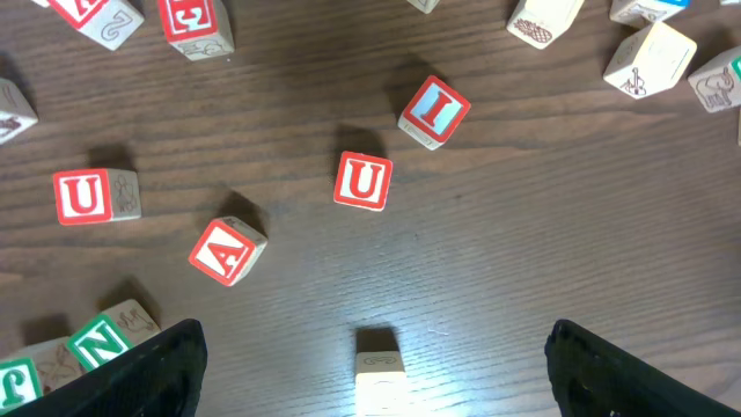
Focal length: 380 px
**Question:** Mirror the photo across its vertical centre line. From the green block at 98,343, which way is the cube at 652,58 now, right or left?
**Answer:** left

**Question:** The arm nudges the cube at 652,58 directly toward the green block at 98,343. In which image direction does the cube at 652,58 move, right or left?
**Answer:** left

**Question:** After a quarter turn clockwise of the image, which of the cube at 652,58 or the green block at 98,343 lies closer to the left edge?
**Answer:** the green block

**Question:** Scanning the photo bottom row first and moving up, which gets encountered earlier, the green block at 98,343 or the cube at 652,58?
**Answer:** the green block

